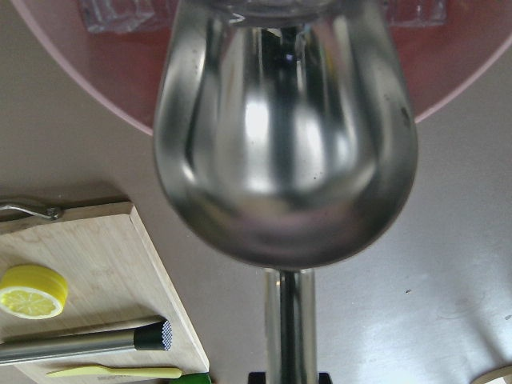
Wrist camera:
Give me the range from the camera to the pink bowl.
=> 16.5 cm
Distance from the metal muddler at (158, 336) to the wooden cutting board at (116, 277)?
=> 9.1 cm
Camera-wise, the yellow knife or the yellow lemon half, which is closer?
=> the yellow lemon half
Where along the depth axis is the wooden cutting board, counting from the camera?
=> 36.4 cm
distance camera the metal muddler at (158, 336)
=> 40.6 cm
